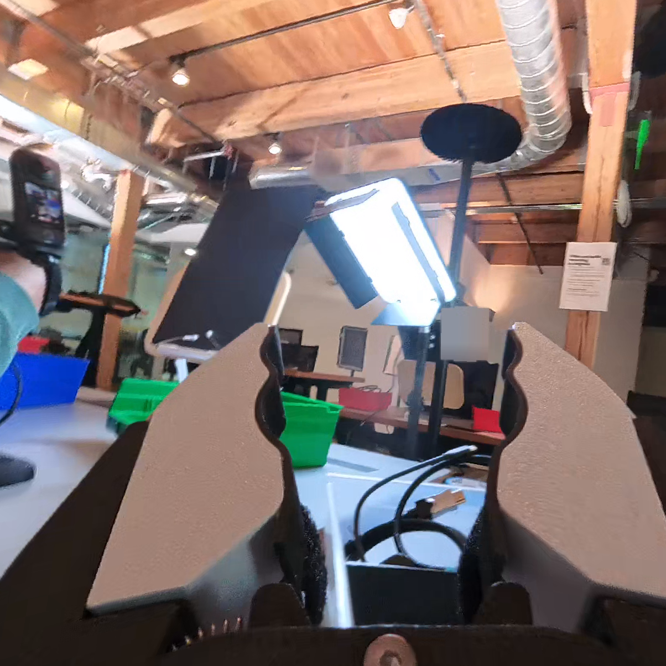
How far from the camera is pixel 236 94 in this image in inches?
185.89

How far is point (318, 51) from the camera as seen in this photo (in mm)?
3849

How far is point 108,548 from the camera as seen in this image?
0.07 metres

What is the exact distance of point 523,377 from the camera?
0.312 ft

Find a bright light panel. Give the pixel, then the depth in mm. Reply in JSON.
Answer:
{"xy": [389, 249], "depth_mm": 870}

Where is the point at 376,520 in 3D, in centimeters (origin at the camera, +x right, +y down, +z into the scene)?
(5.3, 20.6, 47.2)

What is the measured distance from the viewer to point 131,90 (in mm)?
4844

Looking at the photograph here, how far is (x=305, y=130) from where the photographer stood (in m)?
5.03

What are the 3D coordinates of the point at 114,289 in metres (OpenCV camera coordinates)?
(-2.322, -0.454, 5.354)

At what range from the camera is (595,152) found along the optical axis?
106.72 inches

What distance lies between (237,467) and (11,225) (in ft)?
1.57

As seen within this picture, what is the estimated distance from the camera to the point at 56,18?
13.367 feet
